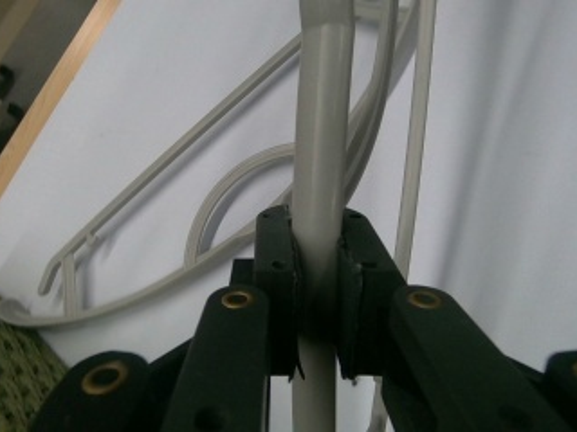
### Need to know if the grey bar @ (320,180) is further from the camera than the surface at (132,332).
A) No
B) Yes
A

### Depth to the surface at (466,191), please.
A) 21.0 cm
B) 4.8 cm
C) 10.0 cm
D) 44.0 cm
A

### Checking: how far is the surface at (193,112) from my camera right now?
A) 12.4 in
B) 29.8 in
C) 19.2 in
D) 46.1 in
A

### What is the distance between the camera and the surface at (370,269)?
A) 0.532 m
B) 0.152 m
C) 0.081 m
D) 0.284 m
C

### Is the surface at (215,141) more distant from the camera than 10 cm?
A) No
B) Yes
B

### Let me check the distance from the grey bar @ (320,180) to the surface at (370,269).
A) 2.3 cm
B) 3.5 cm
A

